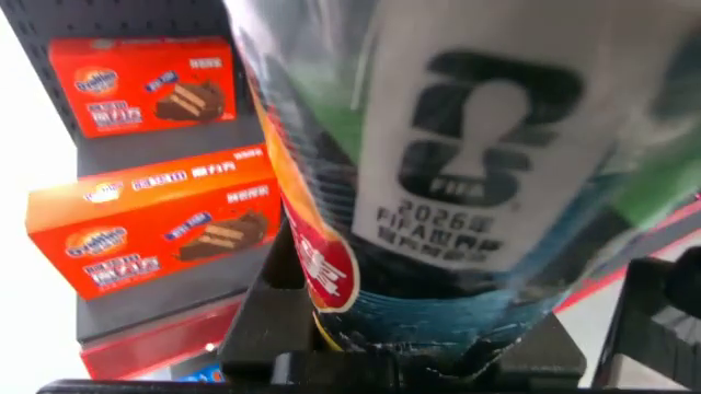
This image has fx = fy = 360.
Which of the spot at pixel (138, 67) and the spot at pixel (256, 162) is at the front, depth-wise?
the spot at pixel (256, 162)
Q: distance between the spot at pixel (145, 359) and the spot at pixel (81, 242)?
11.8 cm
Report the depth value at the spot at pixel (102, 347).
29.1 cm
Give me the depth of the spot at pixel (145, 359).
30.8 cm
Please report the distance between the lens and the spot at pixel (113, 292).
31.1 cm
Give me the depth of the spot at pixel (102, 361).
29.1 cm
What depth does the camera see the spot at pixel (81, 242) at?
26.0 cm
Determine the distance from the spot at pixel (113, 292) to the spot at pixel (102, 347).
4.4 cm
